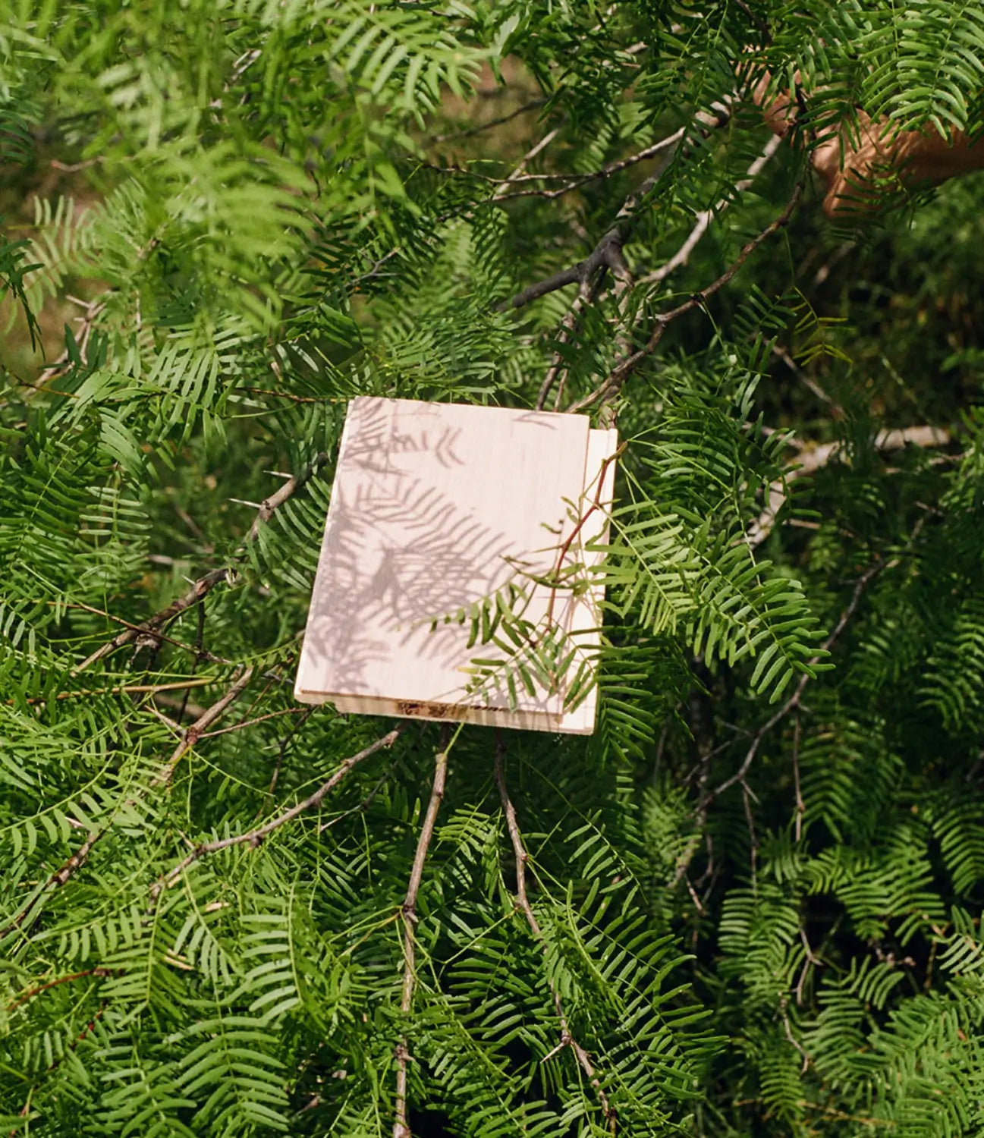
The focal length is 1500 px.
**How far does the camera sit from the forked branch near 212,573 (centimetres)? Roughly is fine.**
85 cm.

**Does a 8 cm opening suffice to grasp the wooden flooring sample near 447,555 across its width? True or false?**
False.

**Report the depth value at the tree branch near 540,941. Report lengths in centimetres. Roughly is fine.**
79 cm.

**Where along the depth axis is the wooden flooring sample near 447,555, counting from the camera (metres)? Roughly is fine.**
0.75 m.

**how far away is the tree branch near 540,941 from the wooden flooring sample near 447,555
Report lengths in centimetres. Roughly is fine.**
21 cm.

